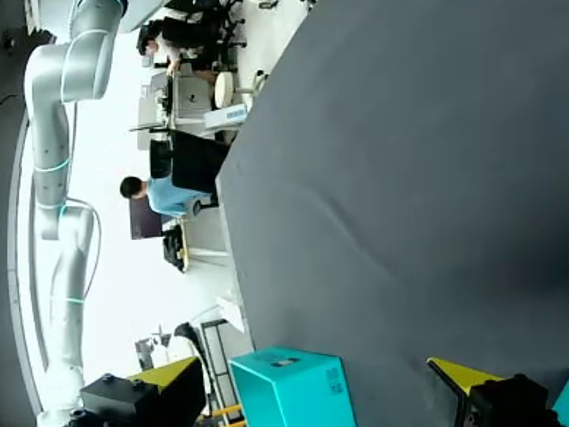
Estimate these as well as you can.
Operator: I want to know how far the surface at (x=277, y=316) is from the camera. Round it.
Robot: 79 cm.
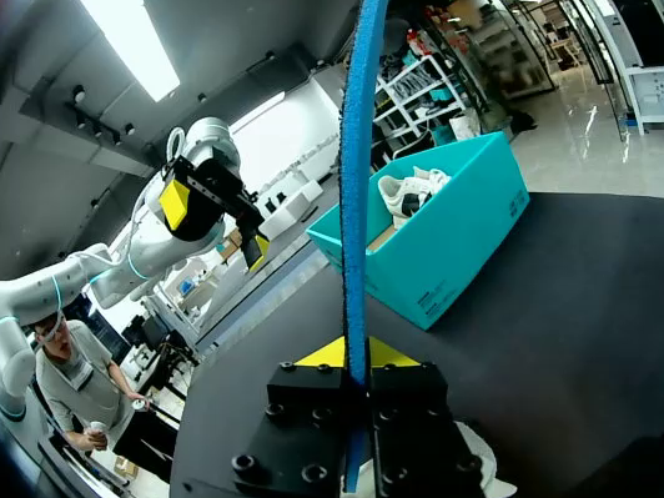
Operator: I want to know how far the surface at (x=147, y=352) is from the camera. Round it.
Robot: 366 cm.
